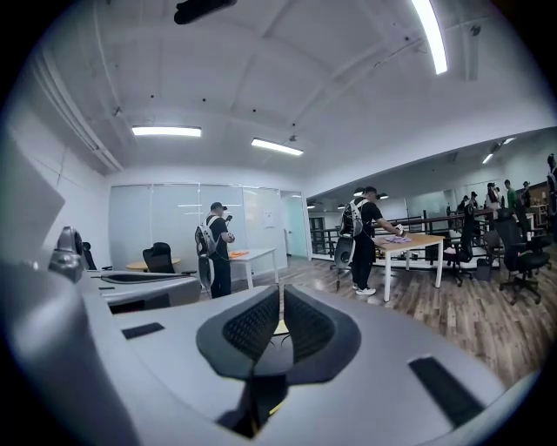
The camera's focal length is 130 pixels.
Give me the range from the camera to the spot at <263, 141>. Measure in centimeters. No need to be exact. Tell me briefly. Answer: In this image, the depth of the spot at <263, 141> is roughly 217 centimeters.
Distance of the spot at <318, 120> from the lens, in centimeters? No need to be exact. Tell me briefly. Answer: The spot at <318, 120> sits 259 centimeters from the camera.
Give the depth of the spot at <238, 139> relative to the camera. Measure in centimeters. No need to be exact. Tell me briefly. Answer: The spot at <238, 139> lies at roughly 286 centimeters from the camera.
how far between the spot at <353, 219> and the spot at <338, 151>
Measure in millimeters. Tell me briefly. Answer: The distance of the spot at <353, 219> from the spot at <338, 151> is about 2375 millimeters.
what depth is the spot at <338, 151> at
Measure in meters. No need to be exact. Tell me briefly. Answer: Seen from the camera, the spot at <338, 151> lies at a depth of 3.05 meters.
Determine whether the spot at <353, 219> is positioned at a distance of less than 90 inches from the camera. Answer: yep
